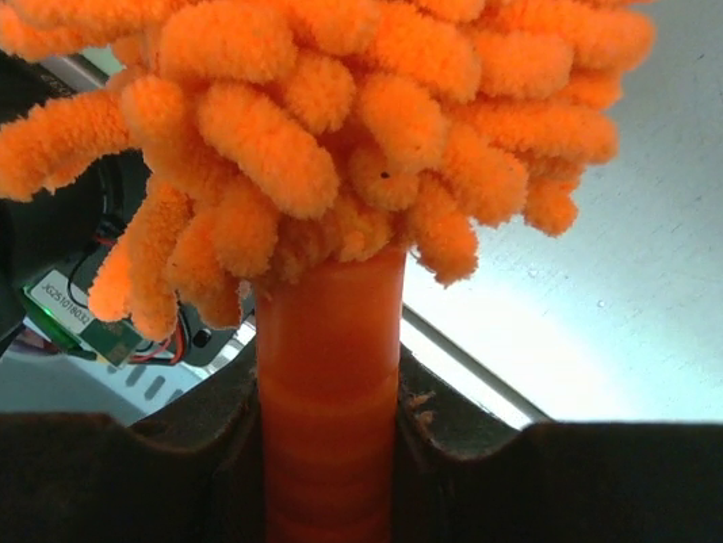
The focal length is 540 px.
Point (634, 392) or point (316, 523): which one is nearer the camera? -> point (316, 523)
which of point (343, 104) and point (691, 72) does the camera see from farther away -> point (691, 72)
By how much does the camera's distance to point (485, 252) exceed its distance to point (490, 436) (inches)? A rough figure will do. Leave out the unit. -> 5
Is the camera more than 20 inches away from point (720, 410)? (yes/no) -> No.
Point (691, 72) and point (343, 104): distance (inches)? A rough figure will do. Leave out the unit. -> 7
